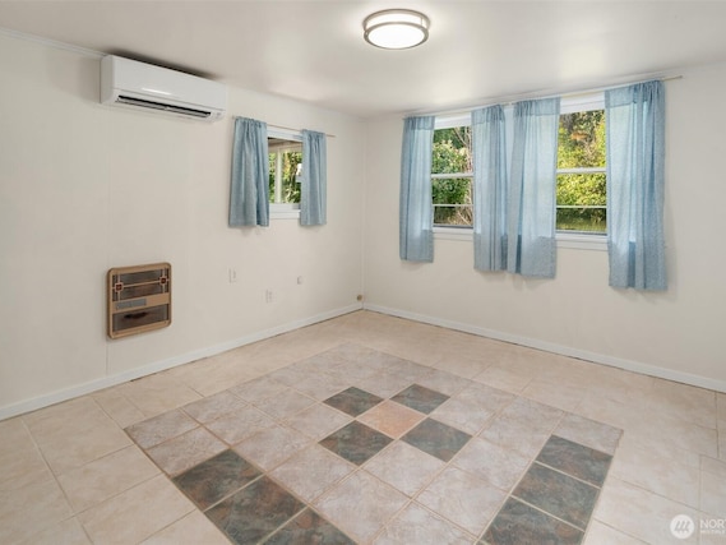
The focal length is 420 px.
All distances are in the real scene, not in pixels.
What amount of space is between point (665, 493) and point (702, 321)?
70.4 inches

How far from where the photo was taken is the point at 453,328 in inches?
184

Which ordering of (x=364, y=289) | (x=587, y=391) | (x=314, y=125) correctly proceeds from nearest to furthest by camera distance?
(x=587, y=391) < (x=314, y=125) < (x=364, y=289)

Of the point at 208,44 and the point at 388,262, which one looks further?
the point at 388,262

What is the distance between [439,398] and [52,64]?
11.3 feet

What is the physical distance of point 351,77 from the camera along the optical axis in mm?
3504

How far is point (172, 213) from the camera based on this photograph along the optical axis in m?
3.51

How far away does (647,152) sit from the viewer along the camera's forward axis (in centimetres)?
322

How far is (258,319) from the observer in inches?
169

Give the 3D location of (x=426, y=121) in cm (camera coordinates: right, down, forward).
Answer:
(71, -168, 462)

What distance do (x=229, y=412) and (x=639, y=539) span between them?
7.64 ft

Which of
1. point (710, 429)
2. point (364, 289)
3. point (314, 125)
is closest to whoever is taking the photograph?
point (710, 429)

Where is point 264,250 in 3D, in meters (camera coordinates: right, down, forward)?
(-0.99, -0.22, 4.28)

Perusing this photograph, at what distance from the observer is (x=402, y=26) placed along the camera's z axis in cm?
234

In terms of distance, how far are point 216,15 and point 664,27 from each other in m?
2.61

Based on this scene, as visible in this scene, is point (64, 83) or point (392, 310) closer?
point (64, 83)

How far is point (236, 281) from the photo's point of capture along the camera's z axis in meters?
4.05

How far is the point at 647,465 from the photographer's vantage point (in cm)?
220

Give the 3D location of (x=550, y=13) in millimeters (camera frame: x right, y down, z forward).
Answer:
(1035, -1427, 2260)

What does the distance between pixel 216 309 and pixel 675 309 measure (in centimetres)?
391

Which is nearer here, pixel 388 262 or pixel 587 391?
pixel 587 391

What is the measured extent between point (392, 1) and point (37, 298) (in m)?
2.89

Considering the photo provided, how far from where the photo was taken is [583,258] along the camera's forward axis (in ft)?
12.2
